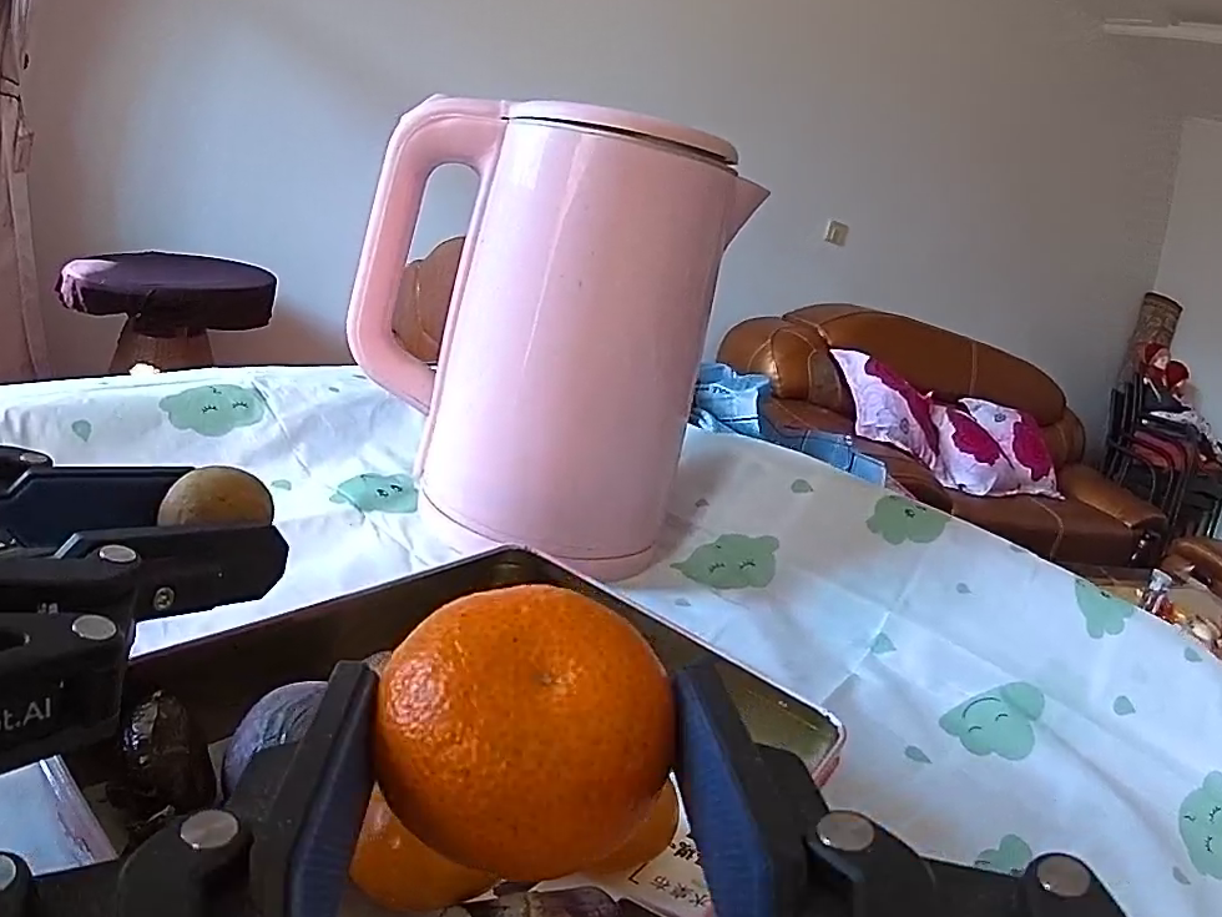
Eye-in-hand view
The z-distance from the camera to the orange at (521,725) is 4 inches.
